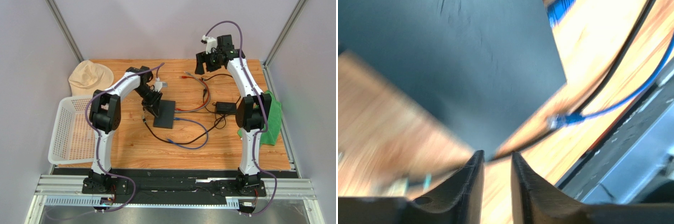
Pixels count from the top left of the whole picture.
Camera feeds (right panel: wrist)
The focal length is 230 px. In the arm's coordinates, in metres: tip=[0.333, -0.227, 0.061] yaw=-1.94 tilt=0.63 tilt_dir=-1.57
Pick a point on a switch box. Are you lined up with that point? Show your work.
Switch box: at (443, 62)
Where the gripper would land if lowered vertically: (474, 133)
Error right in the picture ≈ -0.016 m
Error up in the picture ≈ 0.058 m
Picture right, in the arm's axes = (cos(yaw), sin(yaw)) = (cos(-1.94), sin(-1.94)) = (-0.361, -0.933)
Picture up, in the arm's axes = (-sin(yaw), cos(yaw)) = (0.933, -0.361)
Move = error right × picture right + error up × picture up = -0.016 × (-0.361, -0.933) + 0.058 × (0.933, -0.361) = (0.060, -0.006) m
Target = tip + move = (0.333, -0.227) + (0.060, -0.006) = (0.393, -0.233) m
Length of the move = √(0.060² + (-0.006)²) = 0.060 m
Lined up (within 0.02 m)? 0.060 ≥ 0.02, so no
